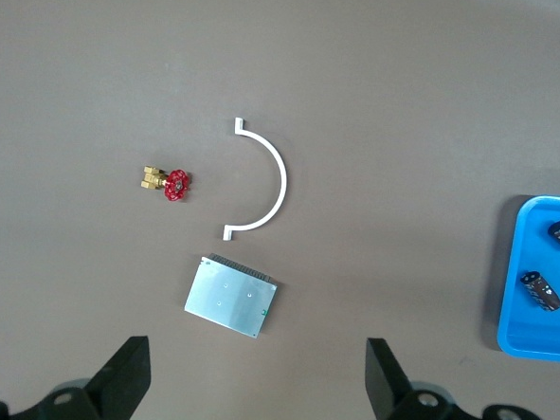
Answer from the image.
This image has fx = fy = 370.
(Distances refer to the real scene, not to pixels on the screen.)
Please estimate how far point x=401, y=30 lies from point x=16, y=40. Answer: Around 623 millimeters, point to point.
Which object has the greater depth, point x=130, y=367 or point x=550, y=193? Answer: My answer is point x=550, y=193.
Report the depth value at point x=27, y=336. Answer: It's 665 millimeters away.
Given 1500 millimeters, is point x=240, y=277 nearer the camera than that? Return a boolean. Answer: True
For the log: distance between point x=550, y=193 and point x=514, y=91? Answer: My estimate is 172 millimeters.
